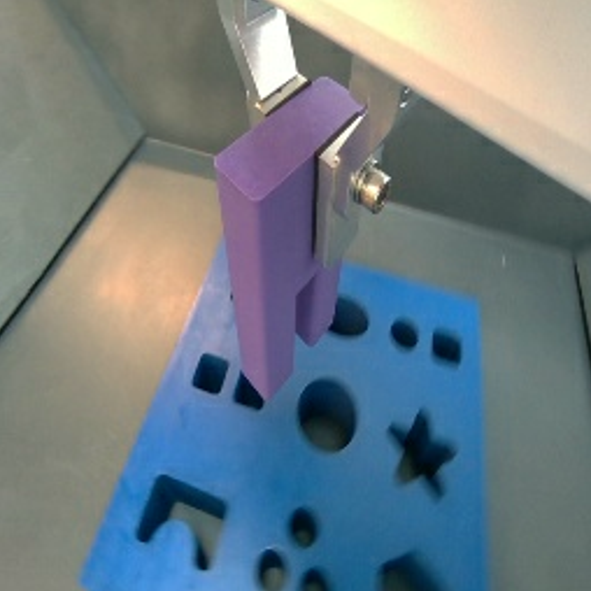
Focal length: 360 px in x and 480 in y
### camera to the spot at 524,333 distance pls
Report lengths in mm.
356

### What's the depth to the spot at 366,254 in mm?
400

### For the spot at 524,529 and the spot at 280,275, which is farther from the camera?
spot at 524,529

